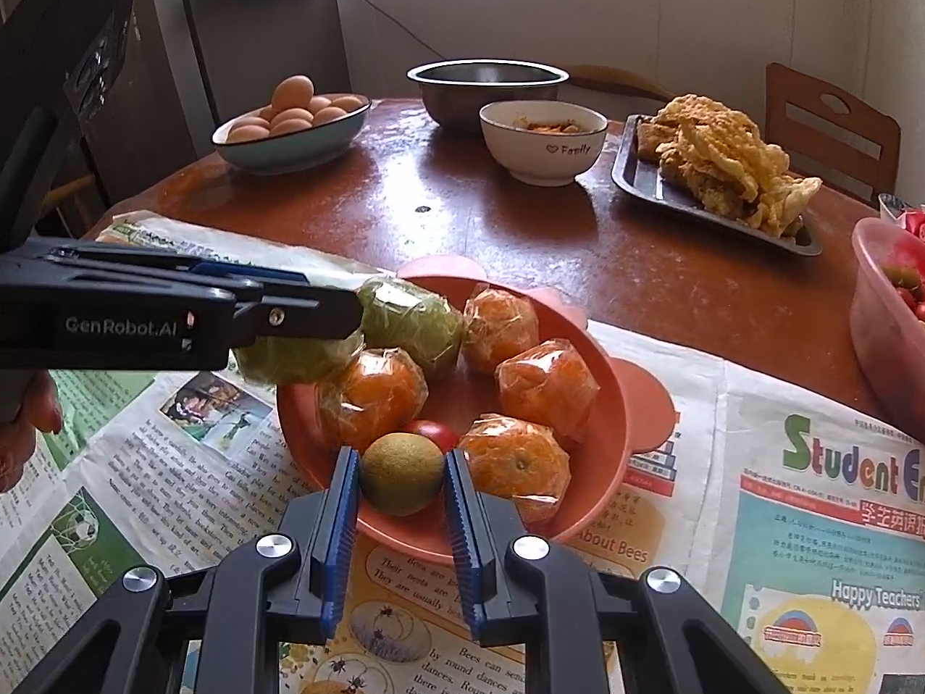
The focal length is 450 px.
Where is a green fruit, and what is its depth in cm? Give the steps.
Pixel: (403, 471)
Opposite edges: (402, 432), (402, 516)
Size in pixels = 516 - 432 = 84 px
Real size ≈ 2.3 cm
Distance from the camera = focal length * real size / size in pixels = 450 * 2.3 / 84 = 12.3 cm
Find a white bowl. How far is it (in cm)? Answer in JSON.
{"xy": [536, 158], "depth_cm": 32.2}
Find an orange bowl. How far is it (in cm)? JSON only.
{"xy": [632, 416], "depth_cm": 15.7}
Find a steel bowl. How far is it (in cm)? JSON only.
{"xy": [455, 89], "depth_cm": 39.7}
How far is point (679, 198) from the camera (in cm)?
32.7
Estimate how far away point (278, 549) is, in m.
0.074
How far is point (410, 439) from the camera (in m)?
0.122
